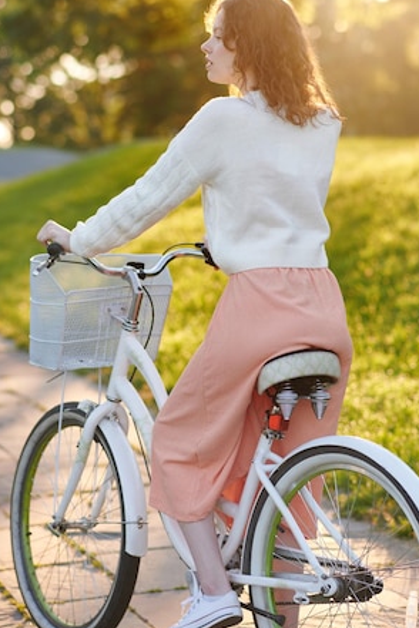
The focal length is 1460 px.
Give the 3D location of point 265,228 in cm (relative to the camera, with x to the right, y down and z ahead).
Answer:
(14, -21, 355)

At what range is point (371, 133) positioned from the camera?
162 feet

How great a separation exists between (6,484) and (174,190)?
2.99 m

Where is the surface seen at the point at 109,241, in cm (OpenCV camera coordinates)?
(-26, -19, 373)

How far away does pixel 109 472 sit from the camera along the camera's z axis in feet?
13.6

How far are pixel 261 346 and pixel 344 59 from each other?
1761 inches

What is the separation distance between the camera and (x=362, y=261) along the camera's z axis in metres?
11.1

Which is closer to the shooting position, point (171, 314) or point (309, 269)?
point (309, 269)

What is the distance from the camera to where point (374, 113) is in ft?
160

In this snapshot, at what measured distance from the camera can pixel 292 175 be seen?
355 centimetres

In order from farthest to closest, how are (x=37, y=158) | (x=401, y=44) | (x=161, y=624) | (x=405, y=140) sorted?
(x=401, y=44) > (x=37, y=158) > (x=405, y=140) > (x=161, y=624)

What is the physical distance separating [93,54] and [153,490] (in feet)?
72.1

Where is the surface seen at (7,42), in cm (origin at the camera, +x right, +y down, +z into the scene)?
(-329, -444, 2380)

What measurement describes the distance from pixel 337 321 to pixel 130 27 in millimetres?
19327

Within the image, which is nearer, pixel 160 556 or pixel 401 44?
pixel 160 556

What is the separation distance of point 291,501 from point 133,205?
0.83 metres

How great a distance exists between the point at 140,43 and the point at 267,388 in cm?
1998

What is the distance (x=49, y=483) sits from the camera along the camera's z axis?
4.55 metres

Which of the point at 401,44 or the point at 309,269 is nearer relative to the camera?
the point at 309,269

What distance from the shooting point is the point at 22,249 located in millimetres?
16515

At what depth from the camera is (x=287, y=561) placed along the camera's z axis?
3.71 m

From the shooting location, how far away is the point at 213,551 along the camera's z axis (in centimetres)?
373

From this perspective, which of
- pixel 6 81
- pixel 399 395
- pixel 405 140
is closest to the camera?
pixel 399 395
